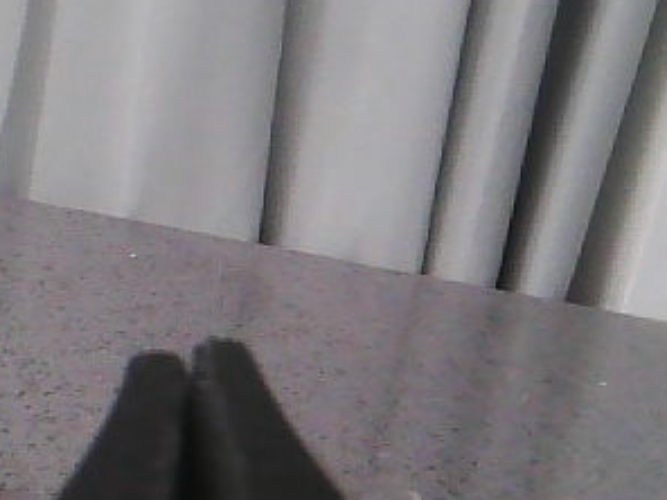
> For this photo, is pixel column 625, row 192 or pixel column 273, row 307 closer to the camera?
pixel column 273, row 307
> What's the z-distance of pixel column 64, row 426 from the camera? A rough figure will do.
0.47 metres
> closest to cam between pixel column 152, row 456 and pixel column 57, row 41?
pixel column 152, row 456
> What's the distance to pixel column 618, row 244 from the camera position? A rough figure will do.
0.76 metres
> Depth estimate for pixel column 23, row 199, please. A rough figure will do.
0.72 metres
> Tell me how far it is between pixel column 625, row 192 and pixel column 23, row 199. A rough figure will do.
0.40 metres
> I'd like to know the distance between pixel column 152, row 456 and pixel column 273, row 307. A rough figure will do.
0.55 metres
